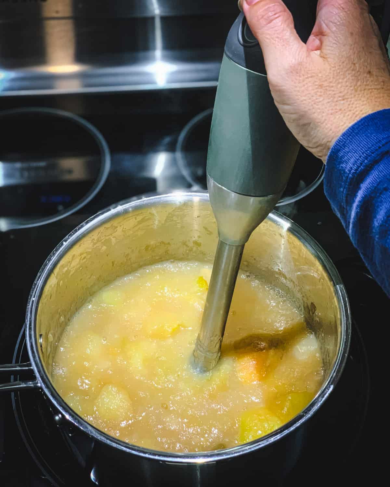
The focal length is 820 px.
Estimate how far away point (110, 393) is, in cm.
55.5
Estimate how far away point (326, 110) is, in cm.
40.7
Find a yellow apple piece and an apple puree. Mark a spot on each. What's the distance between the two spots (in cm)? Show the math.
Yellow apple piece: at (257, 424), depth ≈ 53.9 cm
Apple puree: at (157, 368), depth ≈ 57.8 cm
Difference across the image ≈ 7.5 cm
Depth difference = 57.8 − 53.9 = 3.9 cm
Straight-line distance = √(difference across the image² + depth difference²) = √(7.5² + 3.9²) = 8.5 cm
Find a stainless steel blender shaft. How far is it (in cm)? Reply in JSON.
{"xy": [227, 264], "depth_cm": 49.8}
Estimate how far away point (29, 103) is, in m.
0.778
